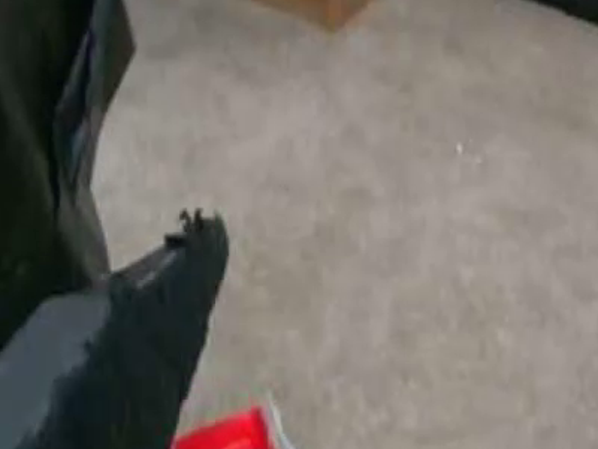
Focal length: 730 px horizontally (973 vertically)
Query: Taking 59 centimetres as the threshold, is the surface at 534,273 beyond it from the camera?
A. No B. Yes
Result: B. Yes
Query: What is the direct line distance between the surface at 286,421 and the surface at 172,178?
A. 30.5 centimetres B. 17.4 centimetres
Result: A. 30.5 centimetres
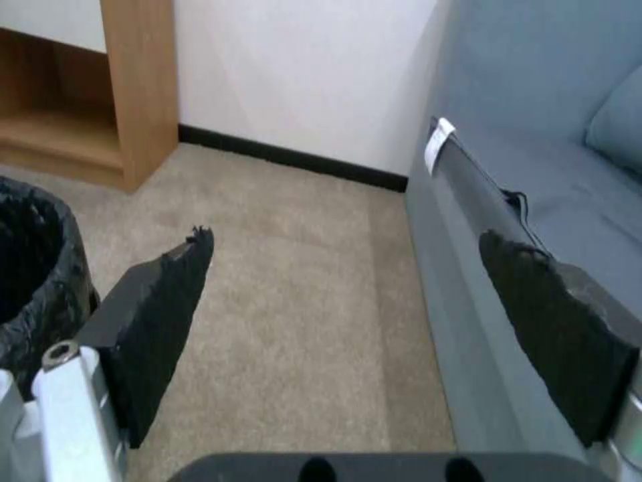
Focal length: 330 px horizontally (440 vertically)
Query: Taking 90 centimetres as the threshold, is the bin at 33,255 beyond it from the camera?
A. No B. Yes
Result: A. No
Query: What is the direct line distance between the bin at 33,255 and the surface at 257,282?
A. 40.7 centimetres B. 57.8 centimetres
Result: A. 40.7 centimetres
